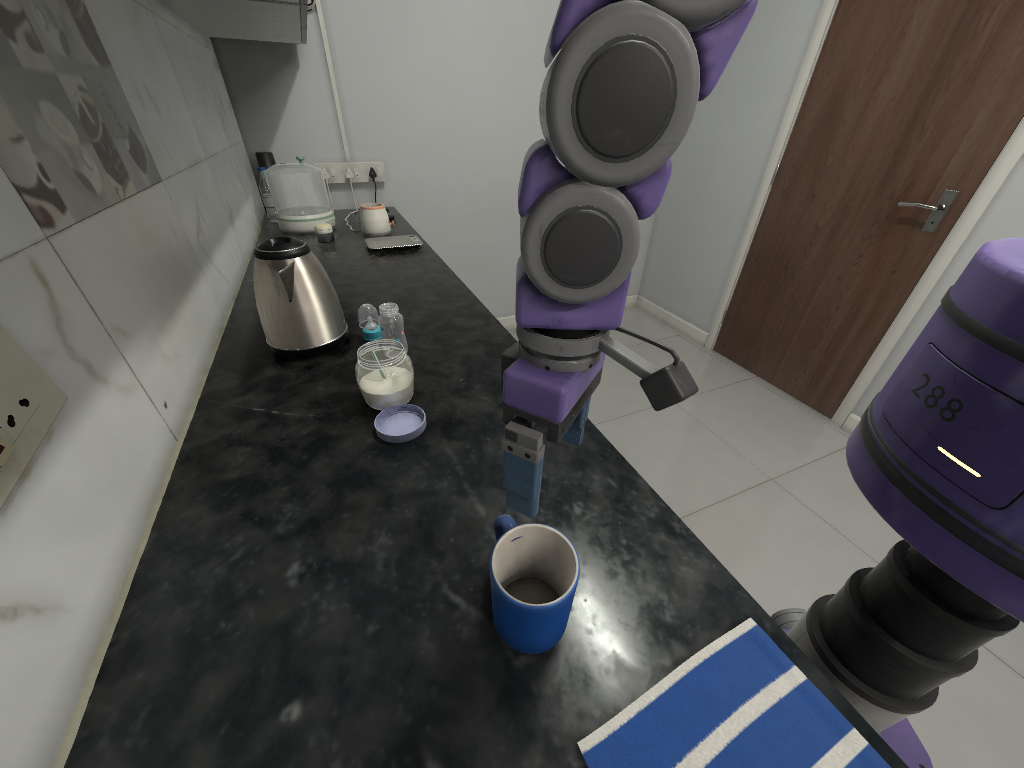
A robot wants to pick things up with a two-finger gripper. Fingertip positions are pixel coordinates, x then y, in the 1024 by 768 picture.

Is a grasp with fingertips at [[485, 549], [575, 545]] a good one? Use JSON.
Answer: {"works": false, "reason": "blocked"}

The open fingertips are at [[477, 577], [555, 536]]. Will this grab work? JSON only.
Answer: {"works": false, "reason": "blocked"}

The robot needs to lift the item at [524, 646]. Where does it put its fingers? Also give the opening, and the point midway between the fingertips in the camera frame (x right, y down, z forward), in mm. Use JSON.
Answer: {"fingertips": [[483, 591], [582, 590]], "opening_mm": 90, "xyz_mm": [19, 188, 350]}

